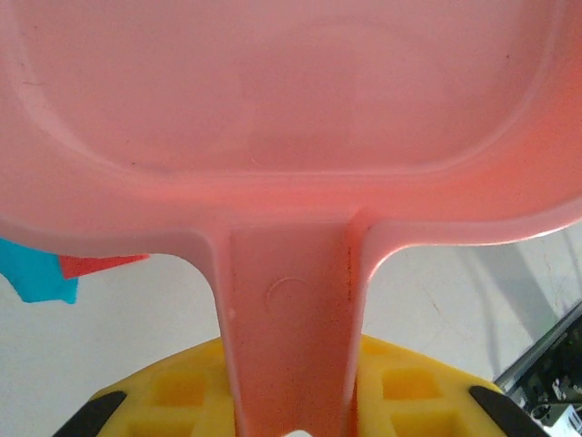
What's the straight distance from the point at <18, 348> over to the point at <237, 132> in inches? The distance is about 11.3 inches.
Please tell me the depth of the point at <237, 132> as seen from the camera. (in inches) It's about 3.3 inches away.
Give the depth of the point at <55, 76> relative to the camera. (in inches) I'd estimate 3.0 inches.
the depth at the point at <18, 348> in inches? 10.4 inches from the camera.
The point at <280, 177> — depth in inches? 3.2 inches.
